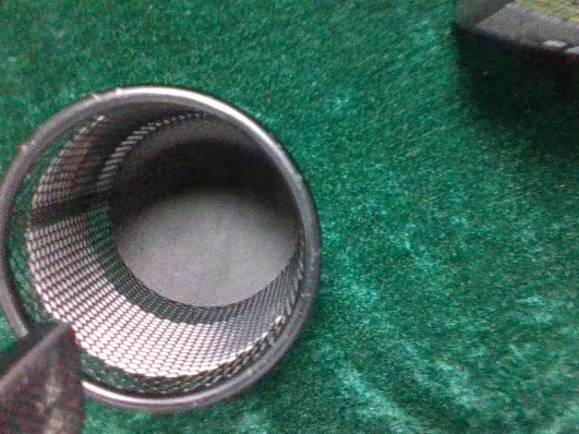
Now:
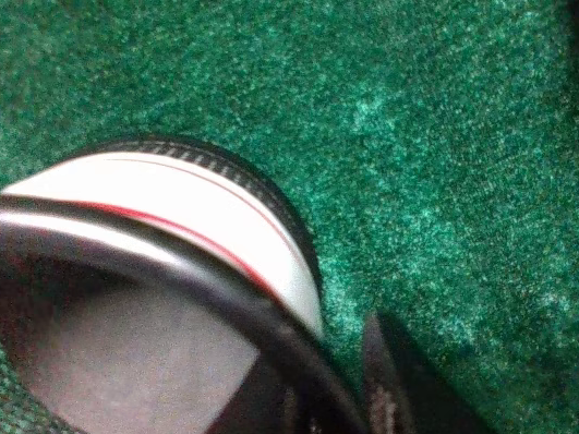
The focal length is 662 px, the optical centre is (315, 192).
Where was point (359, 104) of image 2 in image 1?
[336, 100]
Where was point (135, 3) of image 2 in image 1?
[203, 41]
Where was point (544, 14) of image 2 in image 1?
[443, 48]
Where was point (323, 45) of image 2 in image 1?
[314, 65]
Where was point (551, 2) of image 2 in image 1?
[447, 41]
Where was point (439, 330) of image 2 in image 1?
[388, 242]
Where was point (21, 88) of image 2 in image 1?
hidden
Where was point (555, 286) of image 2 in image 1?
[458, 212]
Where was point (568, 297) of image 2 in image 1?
[466, 219]
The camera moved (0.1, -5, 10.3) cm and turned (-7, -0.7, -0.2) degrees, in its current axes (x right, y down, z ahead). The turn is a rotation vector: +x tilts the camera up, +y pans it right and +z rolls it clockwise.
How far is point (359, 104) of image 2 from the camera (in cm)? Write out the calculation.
Match in image 1: (336, 100)
Lens distortion: small
Corrected for the turn = (336, 100) rotated by (7, 0.7, 0.2) degrees = (345, 16)
Parallax in y = 16 − 104 = -88 px
Pixels from centre = 16 − 192 = -176 px
Depth = (focal length × move down − pixels from centre × move ahead) ÷ parallax = (662 × (-5) − (-176) × 10.3) ÷ (-88) = (-3310 − (-1812.8)) ÷ (-88) = -1497.2 ÷ (-88) = 17.0 cm
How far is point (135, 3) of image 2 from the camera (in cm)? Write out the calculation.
Match in image 1: (203, 41)
Lens distortion: small
Corrected for the turn = (203, 41) rotated by (7, 0.7, 0.2) degrees = (208, -47)
Parallax in x = 208 − 135 = 73 px
Pixels from centre = 208 − 315 = -107 px
Depth = (focal length × move right − pixels from centre × move ahead) ÷ parallax = (662 × 0.1 − (-107) × 10.3) ÷ 73 = (66.2 − (-1102.1)) ÷ 73 = 1168.3 ÷ 73 = 16.0 cm
